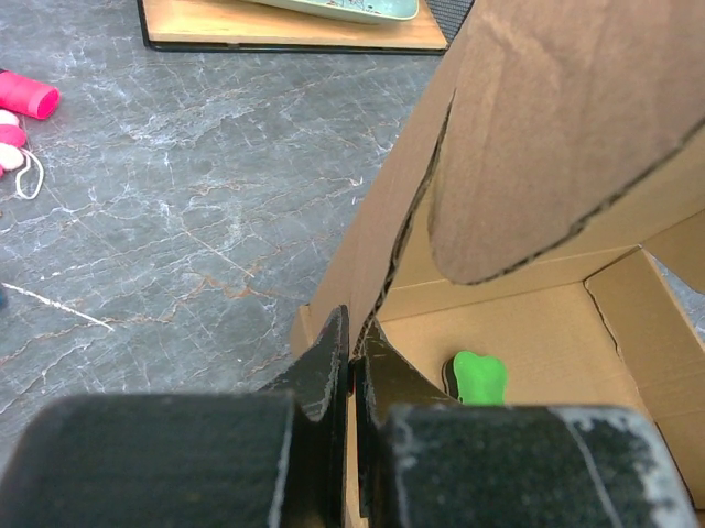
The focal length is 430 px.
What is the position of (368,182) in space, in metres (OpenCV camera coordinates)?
(0.008, -0.068, 0.355)

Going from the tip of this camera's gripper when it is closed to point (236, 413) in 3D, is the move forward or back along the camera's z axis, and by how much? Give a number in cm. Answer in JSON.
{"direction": "back", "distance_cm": 11.6}

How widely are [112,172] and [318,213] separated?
14.6 centimetres

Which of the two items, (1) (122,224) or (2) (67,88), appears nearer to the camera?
(1) (122,224)

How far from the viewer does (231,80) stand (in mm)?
363

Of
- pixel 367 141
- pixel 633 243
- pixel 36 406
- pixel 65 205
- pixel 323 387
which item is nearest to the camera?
pixel 323 387

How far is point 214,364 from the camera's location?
25.9 centimetres

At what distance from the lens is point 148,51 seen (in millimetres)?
353

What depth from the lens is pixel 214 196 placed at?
1.018 ft

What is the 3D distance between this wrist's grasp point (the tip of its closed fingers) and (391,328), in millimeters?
155

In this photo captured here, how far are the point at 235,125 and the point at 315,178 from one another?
0.255 ft

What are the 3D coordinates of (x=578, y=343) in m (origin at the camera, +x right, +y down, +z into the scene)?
(0.174, 0.062, 0.340)

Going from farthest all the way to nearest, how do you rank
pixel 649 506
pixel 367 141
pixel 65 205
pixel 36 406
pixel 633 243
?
pixel 367 141
pixel 633 243
pixel 65 205
pixel 36 406
pixel 649 506

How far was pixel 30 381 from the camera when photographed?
0.230 metres

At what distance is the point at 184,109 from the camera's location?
1.106 feet

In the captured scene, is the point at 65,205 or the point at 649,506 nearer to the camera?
the point at 649,506

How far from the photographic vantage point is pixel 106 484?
0.099ft

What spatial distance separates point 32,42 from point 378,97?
0.914 ft

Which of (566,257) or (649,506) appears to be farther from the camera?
(566,257)

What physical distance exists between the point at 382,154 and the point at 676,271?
235 mm

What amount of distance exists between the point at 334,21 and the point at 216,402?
44.7cm

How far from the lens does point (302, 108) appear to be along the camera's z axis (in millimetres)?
371

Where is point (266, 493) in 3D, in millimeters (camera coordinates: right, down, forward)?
(-7, 16, 31)

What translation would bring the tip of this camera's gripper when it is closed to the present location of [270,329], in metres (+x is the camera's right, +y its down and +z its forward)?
(-0.055, 0.023, 0.129)

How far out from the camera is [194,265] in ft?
0.929

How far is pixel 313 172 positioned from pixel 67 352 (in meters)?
0.205

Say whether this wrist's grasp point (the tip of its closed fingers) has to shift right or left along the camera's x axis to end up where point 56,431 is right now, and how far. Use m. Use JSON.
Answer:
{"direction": "left", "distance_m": 0.021}
